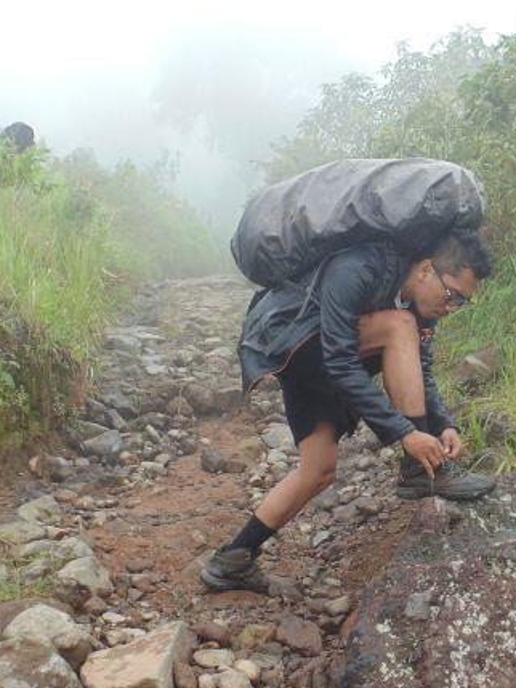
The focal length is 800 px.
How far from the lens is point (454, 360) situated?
4173mm

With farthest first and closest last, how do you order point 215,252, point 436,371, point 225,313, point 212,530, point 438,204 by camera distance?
point 215,252 > point 225,313 > point 436,371 > point 212,530 > point 438,204

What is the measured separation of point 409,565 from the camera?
2288 millimetres

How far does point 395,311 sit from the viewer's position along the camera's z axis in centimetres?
265

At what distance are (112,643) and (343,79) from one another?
11791 millimetres

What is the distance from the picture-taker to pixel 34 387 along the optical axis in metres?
3.75

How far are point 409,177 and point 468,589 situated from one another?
124 centimetres

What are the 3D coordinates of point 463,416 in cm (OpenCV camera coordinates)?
(93, 32, 356)

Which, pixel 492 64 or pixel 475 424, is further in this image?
pixel 492 64

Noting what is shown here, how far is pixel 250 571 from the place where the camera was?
2711mm

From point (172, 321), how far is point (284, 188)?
3817 millimetres

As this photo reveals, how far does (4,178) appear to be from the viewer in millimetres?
5669

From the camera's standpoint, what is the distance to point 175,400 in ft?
15.0

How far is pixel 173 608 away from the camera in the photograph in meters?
2.63

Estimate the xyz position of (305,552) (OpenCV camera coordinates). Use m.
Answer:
(0.18, 0.80, 3.08)

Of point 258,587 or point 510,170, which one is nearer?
point 258,587

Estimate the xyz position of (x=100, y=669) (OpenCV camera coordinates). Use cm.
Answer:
(-41, 86, 213)

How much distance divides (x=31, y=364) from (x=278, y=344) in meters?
1.60

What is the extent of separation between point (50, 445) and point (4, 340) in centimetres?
53

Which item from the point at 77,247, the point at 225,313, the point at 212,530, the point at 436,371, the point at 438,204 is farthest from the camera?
the point at 225,313

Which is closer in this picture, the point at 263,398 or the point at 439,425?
the point at 439,425

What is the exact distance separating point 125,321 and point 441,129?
283cm

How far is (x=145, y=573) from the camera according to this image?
281 cm
